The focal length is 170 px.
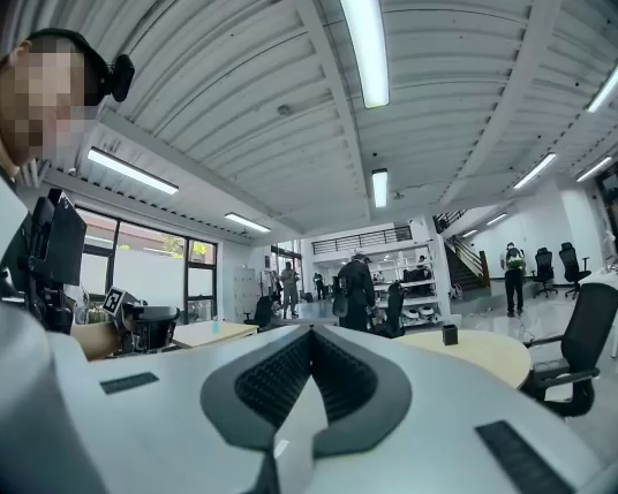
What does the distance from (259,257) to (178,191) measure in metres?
3.745

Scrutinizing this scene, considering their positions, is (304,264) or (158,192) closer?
(158,192)

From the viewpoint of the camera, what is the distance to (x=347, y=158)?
2.182 m

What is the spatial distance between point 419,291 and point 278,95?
700.2 cm

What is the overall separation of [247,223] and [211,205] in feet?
2.722

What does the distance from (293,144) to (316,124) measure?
1.262 feet

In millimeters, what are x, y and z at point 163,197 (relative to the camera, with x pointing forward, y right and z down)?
(2568, -2673, -879)

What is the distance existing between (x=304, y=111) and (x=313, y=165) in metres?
0.896

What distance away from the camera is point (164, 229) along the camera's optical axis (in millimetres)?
3352

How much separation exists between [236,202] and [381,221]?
3432 mm

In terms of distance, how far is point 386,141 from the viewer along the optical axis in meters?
1.862

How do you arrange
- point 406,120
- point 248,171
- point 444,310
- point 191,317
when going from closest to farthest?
point 406,120
point 248,171
point 444,310
point 191,317

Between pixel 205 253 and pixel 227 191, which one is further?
pixel 205 253

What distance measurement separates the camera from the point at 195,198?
9.174 ft

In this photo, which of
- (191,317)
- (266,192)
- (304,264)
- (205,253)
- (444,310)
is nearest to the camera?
(266,192)

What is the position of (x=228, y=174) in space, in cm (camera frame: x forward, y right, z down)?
(229.1, -117.6, -105.4)

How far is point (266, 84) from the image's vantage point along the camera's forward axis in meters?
1.124

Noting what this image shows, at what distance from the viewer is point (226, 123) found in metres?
1.465

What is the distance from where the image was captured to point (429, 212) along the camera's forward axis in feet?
12.478

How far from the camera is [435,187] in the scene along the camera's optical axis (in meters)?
2.991

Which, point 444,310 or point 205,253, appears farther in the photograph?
point 205,253

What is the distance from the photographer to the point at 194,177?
2018mm

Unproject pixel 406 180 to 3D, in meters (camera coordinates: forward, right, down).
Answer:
(2.770, 1.764, -1.198)
